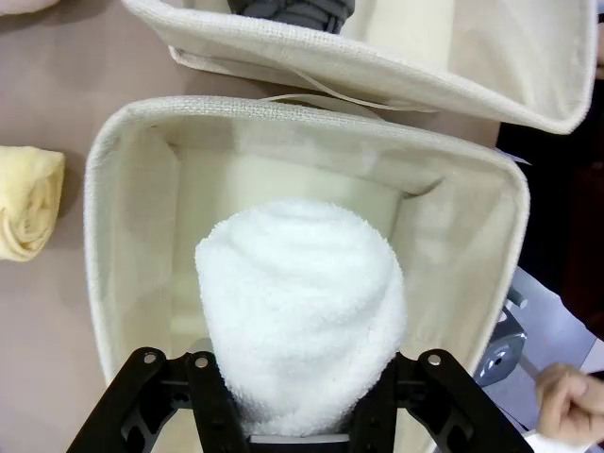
Check: the white towel at (302,307) nearer than 60 millimetres to camera? Answer: no
I'd like the distance from the camera to pixel (473,434). I need it in mm. Roughly is fine. Answer: approx. 70 millimetres
What depth does the camera see pixel (139,336) at (mm)? Roughly is fine. Answer: approx. 178 millimetres
Tell me the distance from the viewpoint to pixel (461,173). I need it in mm. Roughly is fine. Answer: approx. 211 millimetres
Which has the lower depth value, pixel (522,401) or pixel (59,34)? Answer: pixel (59,34)
Between the white towel at (302,307) and pixel (464,180), what's the distance (mm)? Roughly is fine. Answer: approx. 175 millimetres
